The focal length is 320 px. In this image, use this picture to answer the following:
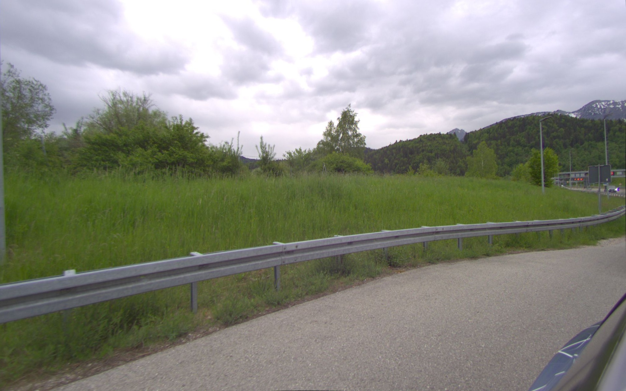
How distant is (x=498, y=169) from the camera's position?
197 ft

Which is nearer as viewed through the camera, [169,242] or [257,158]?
[169,242]

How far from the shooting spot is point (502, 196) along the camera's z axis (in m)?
18.3

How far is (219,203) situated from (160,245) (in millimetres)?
2024

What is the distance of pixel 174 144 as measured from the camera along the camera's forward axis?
42.7 feet

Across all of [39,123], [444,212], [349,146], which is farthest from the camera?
[349,146]

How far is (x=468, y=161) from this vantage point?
61805mm

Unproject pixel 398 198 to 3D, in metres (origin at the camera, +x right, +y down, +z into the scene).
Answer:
(3.31, 0.23, 11.96)

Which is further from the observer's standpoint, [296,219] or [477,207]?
[477,207]

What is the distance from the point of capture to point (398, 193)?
44.0 feet

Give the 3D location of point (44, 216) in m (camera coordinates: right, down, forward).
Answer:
(-4.45, 0.40, 5.44)

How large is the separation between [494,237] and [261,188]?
675 cm

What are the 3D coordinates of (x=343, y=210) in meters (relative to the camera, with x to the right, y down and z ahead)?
(1.09, 0.57, 10.13)

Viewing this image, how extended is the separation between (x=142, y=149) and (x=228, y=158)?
4.45m

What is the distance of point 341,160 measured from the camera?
24.5m

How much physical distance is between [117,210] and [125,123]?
345 inches

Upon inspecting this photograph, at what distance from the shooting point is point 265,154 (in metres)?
17.3

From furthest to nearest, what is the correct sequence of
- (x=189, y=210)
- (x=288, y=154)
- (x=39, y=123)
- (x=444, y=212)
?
1. (x=288, y=154)
2. (x=39, y=123)
3. (x=444, y=212)
4. (x=189, y=210)

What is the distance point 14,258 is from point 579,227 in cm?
1672

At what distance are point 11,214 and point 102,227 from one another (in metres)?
1.32

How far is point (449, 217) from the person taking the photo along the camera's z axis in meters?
11.2

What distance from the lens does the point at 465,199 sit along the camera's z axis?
46.5ft
